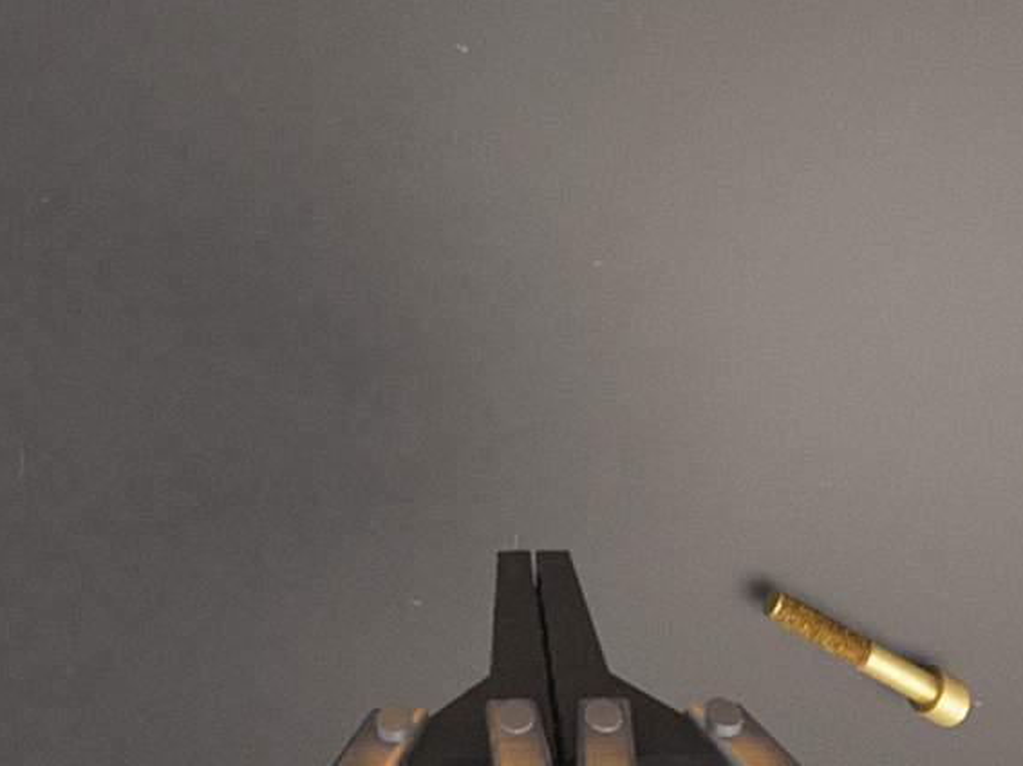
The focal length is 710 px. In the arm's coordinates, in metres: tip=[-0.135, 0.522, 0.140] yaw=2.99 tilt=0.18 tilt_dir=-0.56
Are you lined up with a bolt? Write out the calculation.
Bolt: at (873, 658)
Going straight down, the gripper lands at: (552, 463)
Gap right in the picture ≈ 0.082 m
Gap up in the picture ≈ -0.044 m
Picture right, in the arm's axes = (cos(yaw), sin(yaw)) = (cos(2.99), sin(2.99)) = (-0.989, 0.151)
Picture up, in the arm's axes = (-sin(yaw), cos(yaw)) = (-0.151, -0.989)
Move = gap right * picture right + gap up * picture up = 0.082 * (-0.989, 0.151) + (-0.044) * (-0.151, -0.989) = (-0.074, 0.056) m
New position = tip + move = (-0.135, 0.522) + (-0.074, 0.056) = (-0.209, 0.578) m
Length of the move = sqrt((-0.074)^2 + 0.056^2) = 0.093 m
Lined up (within 0.02 m)? 0.093 >= 0.02, so no
